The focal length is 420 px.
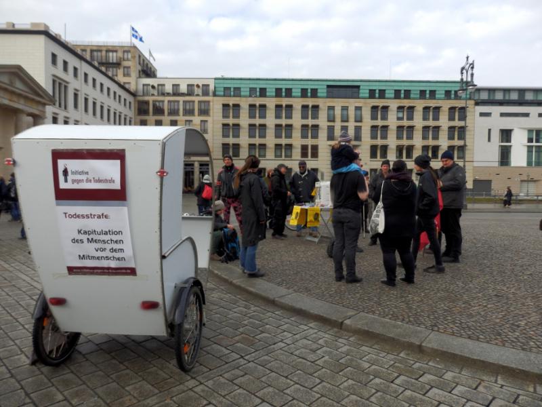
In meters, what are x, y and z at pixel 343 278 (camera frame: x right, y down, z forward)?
(1.06, 1.10, 6.17)

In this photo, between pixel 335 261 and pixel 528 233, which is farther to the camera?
pixel 528 233

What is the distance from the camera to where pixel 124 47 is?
249ft

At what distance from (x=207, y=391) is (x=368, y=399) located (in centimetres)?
118

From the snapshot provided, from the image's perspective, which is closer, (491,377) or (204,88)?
(491,377)

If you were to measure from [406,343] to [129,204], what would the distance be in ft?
9.13

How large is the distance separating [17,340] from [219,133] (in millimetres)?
68640

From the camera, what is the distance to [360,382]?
327 centimetres

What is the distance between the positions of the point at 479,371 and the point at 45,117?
145 feet

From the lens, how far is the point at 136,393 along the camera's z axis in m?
3.10

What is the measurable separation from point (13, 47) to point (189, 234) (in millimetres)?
50607

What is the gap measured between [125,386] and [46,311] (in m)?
0.87

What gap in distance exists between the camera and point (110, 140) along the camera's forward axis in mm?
2863

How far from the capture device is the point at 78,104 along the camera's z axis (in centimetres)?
5303

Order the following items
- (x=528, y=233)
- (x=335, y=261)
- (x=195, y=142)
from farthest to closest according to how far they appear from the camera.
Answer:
(x=528, y=233) → (x=335, y=261) → (x=195, y=142)

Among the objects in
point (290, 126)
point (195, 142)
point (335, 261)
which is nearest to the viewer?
point (195, 142)

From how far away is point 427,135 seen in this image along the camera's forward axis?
7119 cm

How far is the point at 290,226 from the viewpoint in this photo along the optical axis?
13.0m

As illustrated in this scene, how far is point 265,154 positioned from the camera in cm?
7088

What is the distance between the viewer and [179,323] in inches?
125

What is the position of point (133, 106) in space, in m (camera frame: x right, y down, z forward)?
(-23.55, -16.49, 71.69)

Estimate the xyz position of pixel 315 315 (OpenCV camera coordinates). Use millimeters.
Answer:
(497, 1249, 4703)
